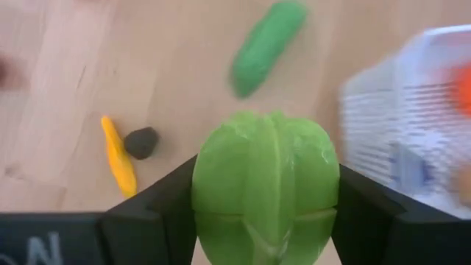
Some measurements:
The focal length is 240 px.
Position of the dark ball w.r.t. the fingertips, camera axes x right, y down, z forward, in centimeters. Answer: (-8.2, -1.1, 7.5)
